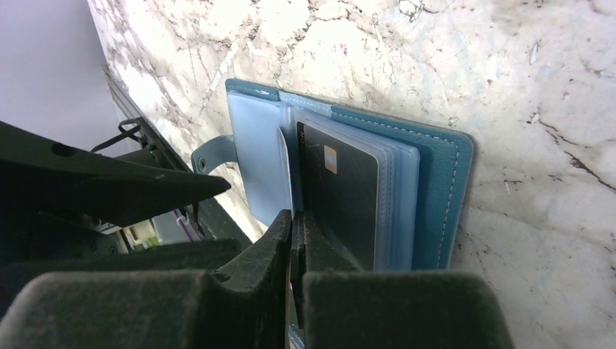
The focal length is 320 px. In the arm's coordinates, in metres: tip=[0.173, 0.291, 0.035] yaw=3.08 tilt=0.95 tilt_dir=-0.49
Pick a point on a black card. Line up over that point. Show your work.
Black card: at (338, 167)
Where the gripper would land: (333, 197)
Error right in the picture: about 0.017 m
Error up in the picture: about 0.030 m
Picture right, in the arm's axes = (cos(yaw), sin(yaw)) = (cos(3.08), sin(3.08)) = (-0.998, 0.062)
Picture up, in the arm's axes = (-sin(yaw), cos(yaw)) = (-0.062, -0.998)
Move = error right * picture right + error up * picture up = 0.017 * (-0.998, 0.062) + 0.030 * (-0.062, -0.998) = (-0.019, -0.029) m
New position = tip + move = (0.173, 0.291) + (-0.019, -0.029) = (0.154, 0.262) m
Distance to move = sqrt((-0.019)^2 + (-0.029)^2) = 0.035 m
Lined up already (within 0.02 m)? 0.035 >= 0.02, so no
